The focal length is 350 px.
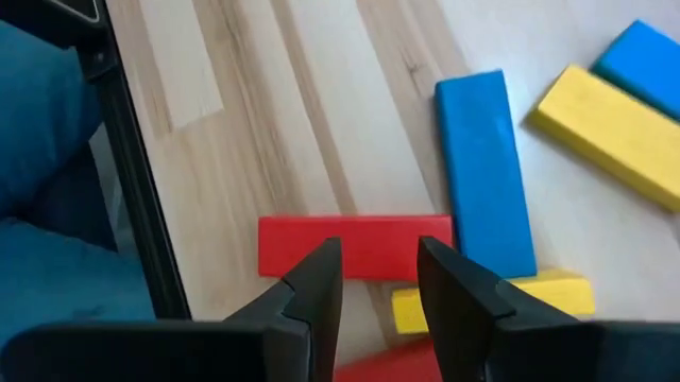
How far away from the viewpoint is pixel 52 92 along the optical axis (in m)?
0.547

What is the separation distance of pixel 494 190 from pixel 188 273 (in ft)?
0.527

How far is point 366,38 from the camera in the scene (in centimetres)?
17.5

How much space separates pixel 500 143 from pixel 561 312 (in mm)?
99

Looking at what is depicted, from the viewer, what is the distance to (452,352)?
8.0cm

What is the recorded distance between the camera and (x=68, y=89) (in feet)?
1.836

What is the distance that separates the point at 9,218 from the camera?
56.4 cm

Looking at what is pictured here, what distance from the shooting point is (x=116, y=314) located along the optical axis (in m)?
0.475

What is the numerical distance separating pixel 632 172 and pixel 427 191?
81 millimetres

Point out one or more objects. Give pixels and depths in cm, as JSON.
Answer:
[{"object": "blue block", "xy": [486, 169], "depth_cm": 14.6}, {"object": "red block", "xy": [356, 247], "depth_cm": 15.5}]

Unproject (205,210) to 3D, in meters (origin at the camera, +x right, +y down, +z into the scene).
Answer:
(-0.076, 0.010, 0.187)

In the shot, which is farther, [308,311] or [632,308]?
[632,308]

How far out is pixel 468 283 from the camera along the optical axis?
72mm

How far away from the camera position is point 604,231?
5.83 inches

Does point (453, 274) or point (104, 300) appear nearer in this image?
point (453, 274)

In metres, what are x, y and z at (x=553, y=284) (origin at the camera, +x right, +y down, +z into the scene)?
(0.079, 0.035, 0.130)

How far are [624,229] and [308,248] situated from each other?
13.8 centimetres

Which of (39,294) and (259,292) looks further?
(39,294)
